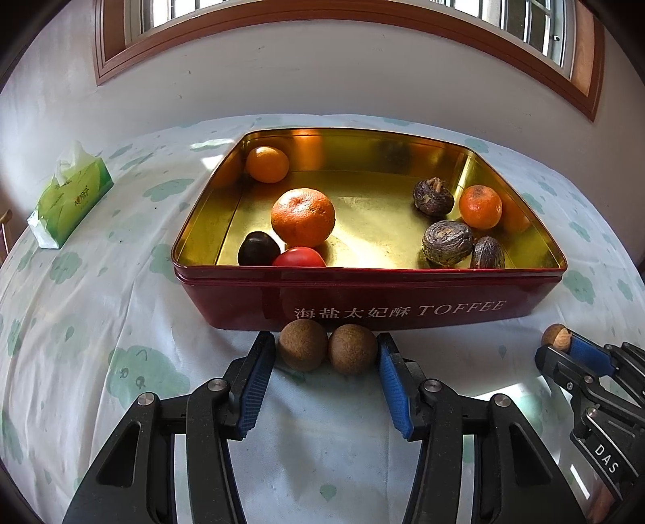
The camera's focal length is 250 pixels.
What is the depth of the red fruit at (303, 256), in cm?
13.1
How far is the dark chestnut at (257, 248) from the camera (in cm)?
15.0
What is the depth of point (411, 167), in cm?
23.6
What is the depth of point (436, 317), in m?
0.124
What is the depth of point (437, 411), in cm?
6.2
